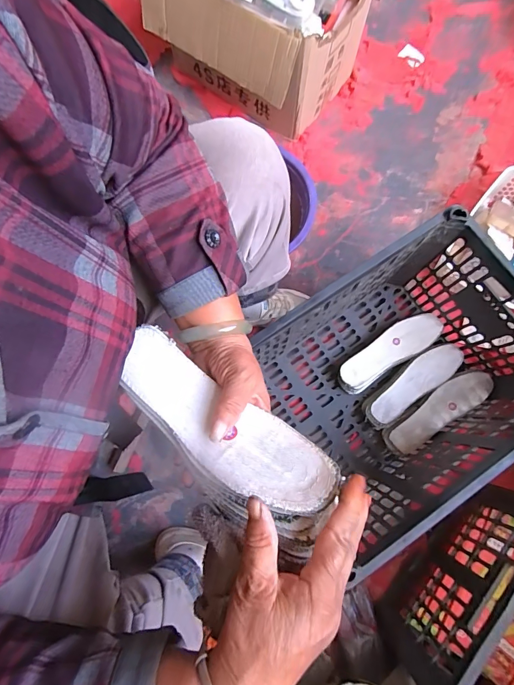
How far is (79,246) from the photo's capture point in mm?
245

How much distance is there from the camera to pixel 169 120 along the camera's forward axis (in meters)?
0.31

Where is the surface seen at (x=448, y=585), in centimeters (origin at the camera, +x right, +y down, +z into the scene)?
(32.3, 41.2, 61.5)

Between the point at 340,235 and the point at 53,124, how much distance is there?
0.76m

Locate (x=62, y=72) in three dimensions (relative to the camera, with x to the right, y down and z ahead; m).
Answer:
(-0.114, -0.158, 0.214)

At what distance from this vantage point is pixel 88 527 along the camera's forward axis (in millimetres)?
392

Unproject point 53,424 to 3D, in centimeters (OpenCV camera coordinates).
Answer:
(-13.1, 5.3, 23.1)

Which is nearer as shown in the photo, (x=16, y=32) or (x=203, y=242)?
(x=16, y=32)

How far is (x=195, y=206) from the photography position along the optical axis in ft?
1.09

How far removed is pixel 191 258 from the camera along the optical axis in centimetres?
33.8

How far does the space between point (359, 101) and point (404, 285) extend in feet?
1.75

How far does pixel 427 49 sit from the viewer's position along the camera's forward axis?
39.26 inches

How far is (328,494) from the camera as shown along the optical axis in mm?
261

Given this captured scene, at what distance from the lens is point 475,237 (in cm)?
57.7

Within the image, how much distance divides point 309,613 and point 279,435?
0.12 meters

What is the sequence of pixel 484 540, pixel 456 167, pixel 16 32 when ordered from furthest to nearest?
pixel 456 167 > pixel 484 540 > pixel 16 32

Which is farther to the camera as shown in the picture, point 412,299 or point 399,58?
point 399,58

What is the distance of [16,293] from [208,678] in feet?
0.81

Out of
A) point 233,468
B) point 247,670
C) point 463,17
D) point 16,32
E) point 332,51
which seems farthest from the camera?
point 463,17

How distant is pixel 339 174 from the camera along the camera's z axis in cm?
90.8

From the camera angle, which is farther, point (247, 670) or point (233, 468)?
point (233, 468)

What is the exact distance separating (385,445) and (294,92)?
780 mm

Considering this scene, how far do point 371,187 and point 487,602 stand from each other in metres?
0.85
